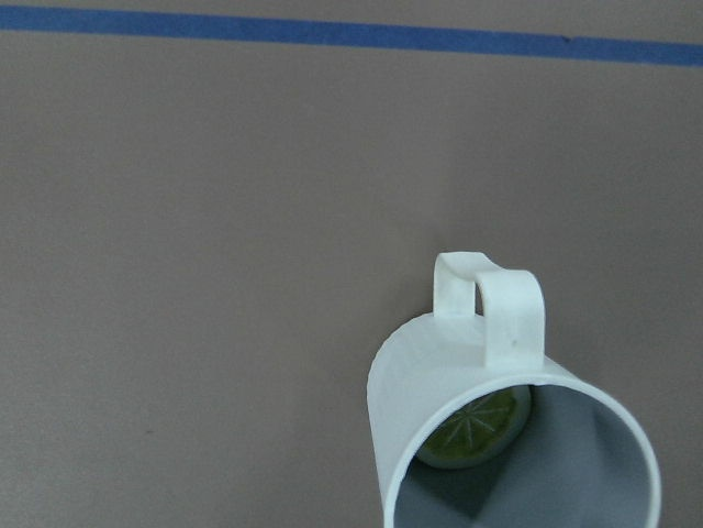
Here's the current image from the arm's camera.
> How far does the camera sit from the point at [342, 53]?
22.2 centimeters
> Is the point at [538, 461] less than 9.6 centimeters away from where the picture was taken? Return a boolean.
false
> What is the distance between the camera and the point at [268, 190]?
22.8 centimeters
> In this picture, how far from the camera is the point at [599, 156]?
23.4 centimeters
